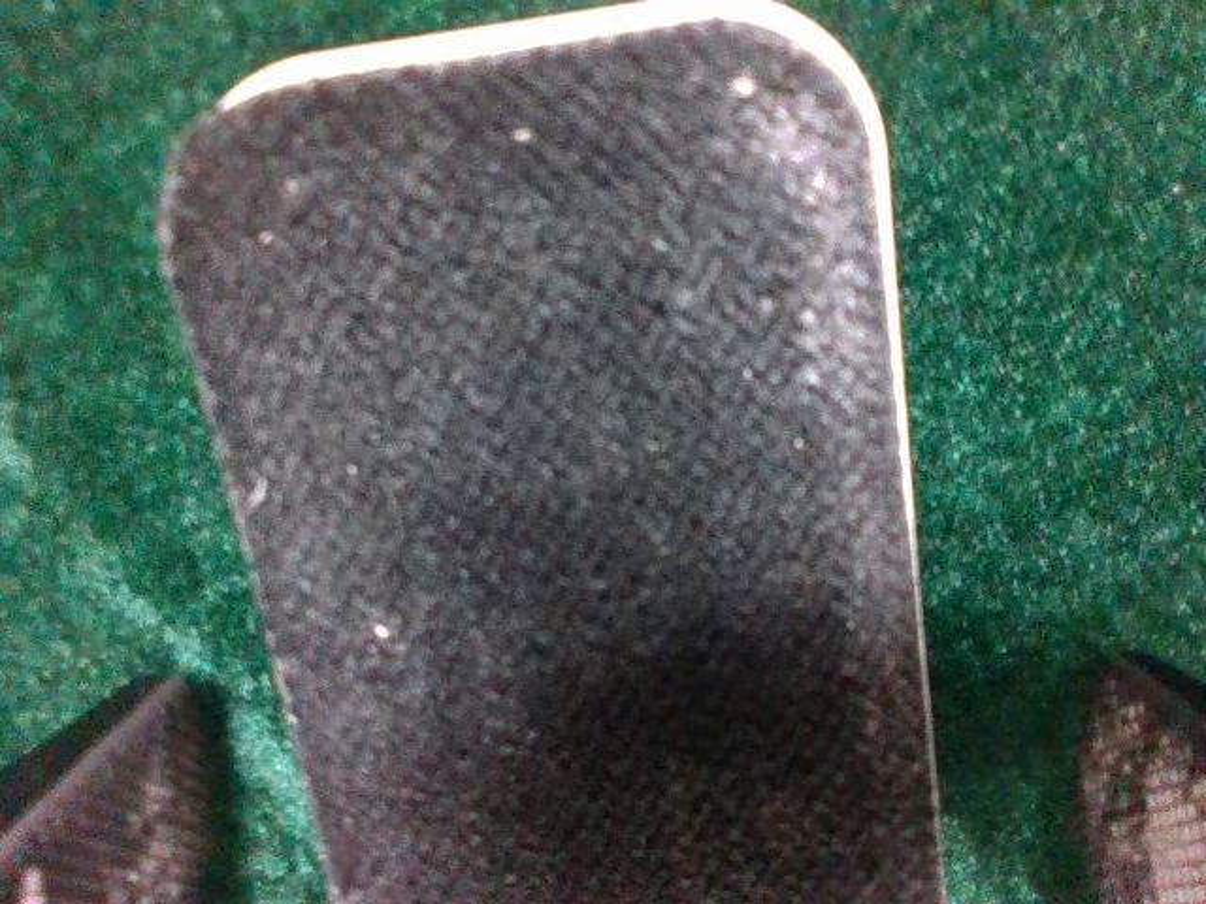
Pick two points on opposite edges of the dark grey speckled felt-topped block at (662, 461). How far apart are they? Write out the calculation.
Real size ≈ 5.3 cm
Edge pixels: (229, 495), (909, 442)
Size in the image = sqrt((909 - 229)^2 + (495 - 442)^2) = 682 px
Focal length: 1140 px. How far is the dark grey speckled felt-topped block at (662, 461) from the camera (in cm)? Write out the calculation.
Depth = focal length * real size / size in the image = 1140 * 5.3 / 682 = 8.9 cm
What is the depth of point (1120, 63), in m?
0.111
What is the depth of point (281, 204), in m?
0.084
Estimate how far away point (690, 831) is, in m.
0.097
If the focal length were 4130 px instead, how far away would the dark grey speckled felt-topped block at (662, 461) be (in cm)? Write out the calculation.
Depth = focal length * real size / size in the image = 4130 * 5.3 / 682 = 32.1 cm
